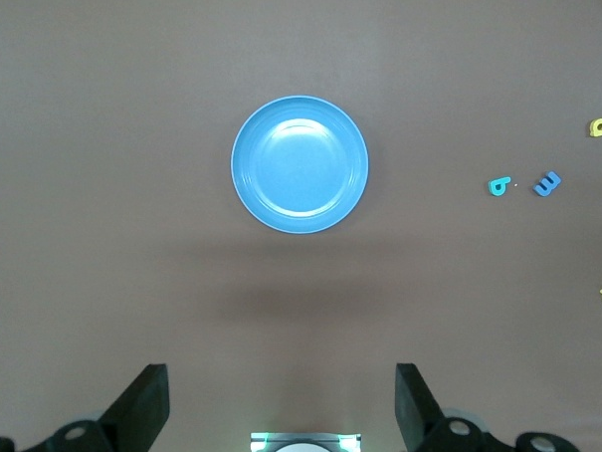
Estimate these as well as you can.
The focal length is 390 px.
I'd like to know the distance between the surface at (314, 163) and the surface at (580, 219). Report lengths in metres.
0.431 m.
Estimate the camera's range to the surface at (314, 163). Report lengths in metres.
0.572 m.
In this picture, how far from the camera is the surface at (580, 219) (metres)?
0.597 m.
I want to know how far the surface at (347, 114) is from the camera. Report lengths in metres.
0.566 m.
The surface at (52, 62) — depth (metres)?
0.551 m.
